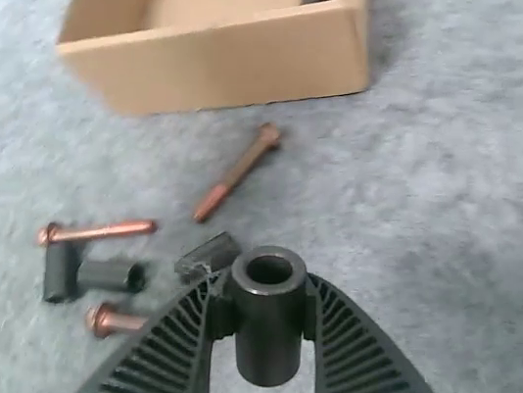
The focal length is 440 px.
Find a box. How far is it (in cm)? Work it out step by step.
Position in the image: (216, 68)
Edge pixels: (57, 44), (367, 44)
Size in the image = 367 - 57 = 310 px
Real size ≈ 18.8 cm
Distance from the camera = focal length * real size / size in the image = 440 * 18.8 / 310 = 26.7 cm
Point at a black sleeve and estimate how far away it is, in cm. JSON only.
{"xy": [266, 338], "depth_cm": 11.9}
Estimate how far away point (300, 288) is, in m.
0.113
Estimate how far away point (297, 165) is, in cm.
27.0
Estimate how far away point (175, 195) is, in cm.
28.3
